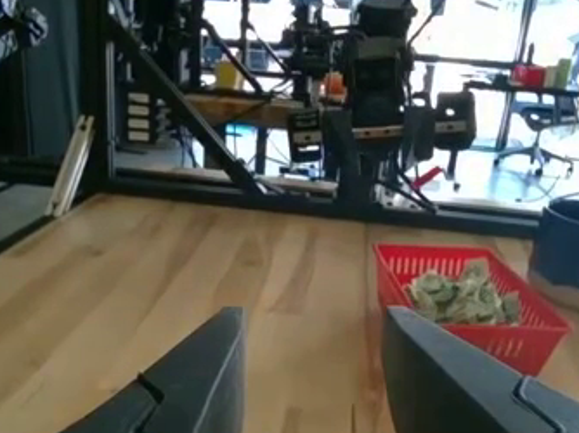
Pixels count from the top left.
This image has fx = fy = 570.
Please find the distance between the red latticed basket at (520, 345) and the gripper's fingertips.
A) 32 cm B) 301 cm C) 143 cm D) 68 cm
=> A)
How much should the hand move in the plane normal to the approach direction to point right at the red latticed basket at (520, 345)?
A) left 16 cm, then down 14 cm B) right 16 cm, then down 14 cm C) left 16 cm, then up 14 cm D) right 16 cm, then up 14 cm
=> B)
